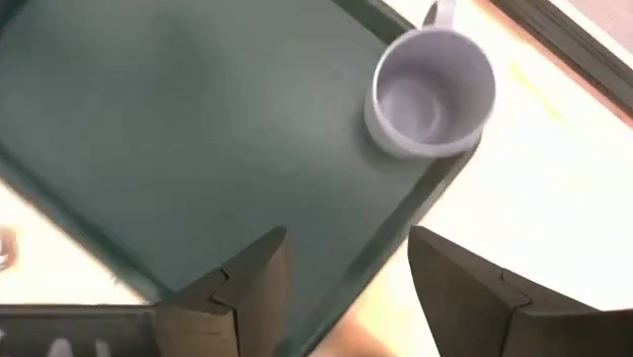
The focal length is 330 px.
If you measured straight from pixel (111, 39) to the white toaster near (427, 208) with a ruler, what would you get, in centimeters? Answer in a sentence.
I'd need a view that shows the white toaster, and this one doesn't.
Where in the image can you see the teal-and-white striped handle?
I'd need a view that shows the teal-and-white striped handle, and this one doesn't.
